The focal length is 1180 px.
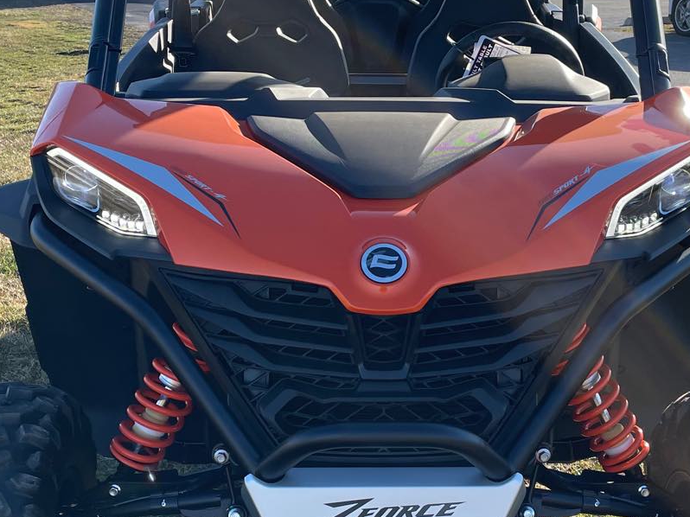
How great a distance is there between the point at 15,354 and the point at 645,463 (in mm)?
3270

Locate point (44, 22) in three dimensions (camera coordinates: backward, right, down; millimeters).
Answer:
(-22118, -5488, -4326)

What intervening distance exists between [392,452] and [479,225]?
49 cm

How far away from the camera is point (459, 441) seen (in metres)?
2.26

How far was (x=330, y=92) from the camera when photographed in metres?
3.74

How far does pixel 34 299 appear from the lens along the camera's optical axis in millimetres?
3194

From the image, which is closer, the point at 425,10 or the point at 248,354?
the point at 248,354

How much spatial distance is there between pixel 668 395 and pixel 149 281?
156 cm

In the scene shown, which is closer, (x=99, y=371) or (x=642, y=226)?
(x=642, y=226)

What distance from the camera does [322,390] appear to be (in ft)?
7.89

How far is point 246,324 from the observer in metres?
2.42

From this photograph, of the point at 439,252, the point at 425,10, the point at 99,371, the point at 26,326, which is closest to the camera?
the point at 439,252

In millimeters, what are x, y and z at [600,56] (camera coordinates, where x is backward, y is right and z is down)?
(-3824, 832, -656)

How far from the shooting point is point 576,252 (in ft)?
7.74

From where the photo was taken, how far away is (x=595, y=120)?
2729mm

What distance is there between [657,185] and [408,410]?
72cm

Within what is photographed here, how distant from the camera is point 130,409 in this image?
9.43 ft

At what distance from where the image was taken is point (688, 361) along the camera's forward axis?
3.26 meters

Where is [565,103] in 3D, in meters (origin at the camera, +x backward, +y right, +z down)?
(-2.99, 0.56, -0.39)

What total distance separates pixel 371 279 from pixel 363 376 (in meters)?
0.21

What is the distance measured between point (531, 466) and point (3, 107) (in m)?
10.7

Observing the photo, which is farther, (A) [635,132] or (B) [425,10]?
(B) [425,10]

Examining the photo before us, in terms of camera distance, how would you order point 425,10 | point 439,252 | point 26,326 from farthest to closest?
point 26,326
point 425,10
point 439,252
